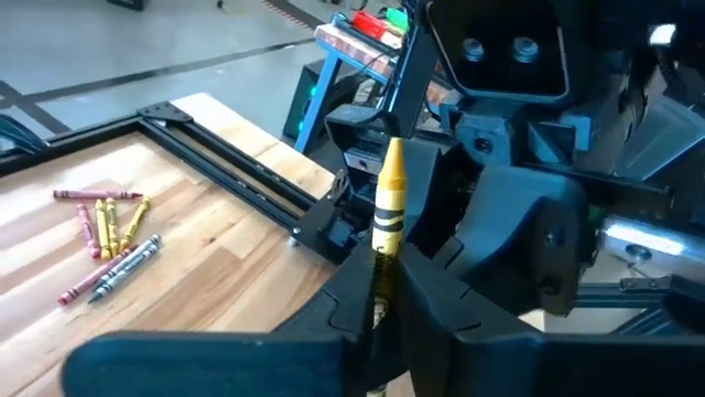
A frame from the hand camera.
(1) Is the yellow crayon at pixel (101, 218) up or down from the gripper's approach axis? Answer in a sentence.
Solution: You'd move down.
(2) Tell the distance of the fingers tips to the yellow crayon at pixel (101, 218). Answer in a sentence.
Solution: That's about 17.3 in.
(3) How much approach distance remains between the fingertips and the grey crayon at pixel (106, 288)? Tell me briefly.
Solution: Around 8.5 in forward.
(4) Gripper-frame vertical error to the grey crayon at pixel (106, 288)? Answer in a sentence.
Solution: Nudge it 6.1 in down.
